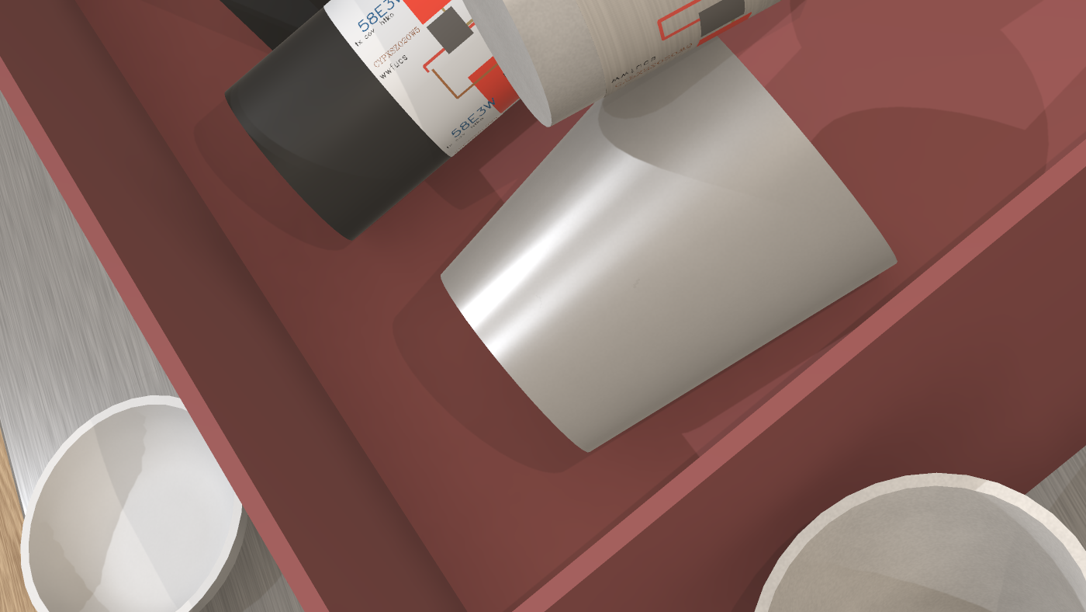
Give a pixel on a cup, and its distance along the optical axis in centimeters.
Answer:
(661, 247), 51.9 centimeters

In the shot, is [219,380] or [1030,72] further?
[1030,72]

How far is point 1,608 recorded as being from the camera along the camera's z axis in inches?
61.31

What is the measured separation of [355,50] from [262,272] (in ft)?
0.308

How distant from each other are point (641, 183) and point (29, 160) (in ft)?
0.981

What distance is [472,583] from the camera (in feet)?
1.939

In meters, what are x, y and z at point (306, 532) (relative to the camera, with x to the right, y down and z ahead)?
(-0.057, 0.055, 0.501)

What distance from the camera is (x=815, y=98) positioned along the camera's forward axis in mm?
607

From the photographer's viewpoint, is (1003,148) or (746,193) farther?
(1003,148)

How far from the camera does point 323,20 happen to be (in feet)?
2.033

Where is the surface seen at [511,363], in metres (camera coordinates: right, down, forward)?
(-0.008, 0.015, 0.529)

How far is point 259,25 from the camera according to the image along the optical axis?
67.7 centimetres

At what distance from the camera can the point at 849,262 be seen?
529 millimetres

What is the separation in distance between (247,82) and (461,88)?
6.6 cm

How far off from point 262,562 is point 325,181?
11.7 centimetres

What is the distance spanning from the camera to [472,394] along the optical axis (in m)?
0.616

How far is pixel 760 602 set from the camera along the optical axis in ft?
1.513
